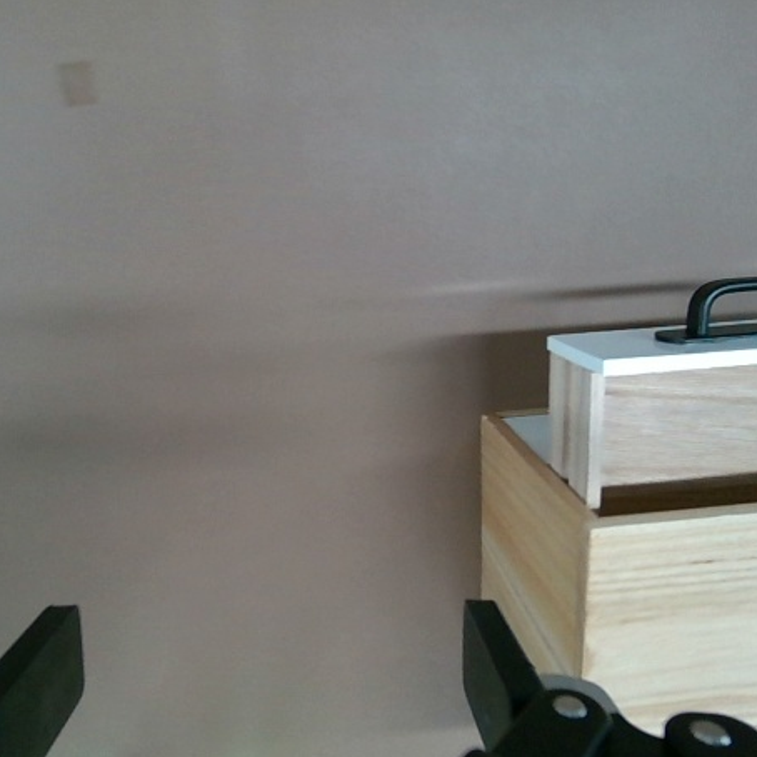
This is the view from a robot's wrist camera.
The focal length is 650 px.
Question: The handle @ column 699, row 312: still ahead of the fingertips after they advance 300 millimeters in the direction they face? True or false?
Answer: False.

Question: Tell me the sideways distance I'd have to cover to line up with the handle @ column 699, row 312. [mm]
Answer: Right by 234 millimeters.

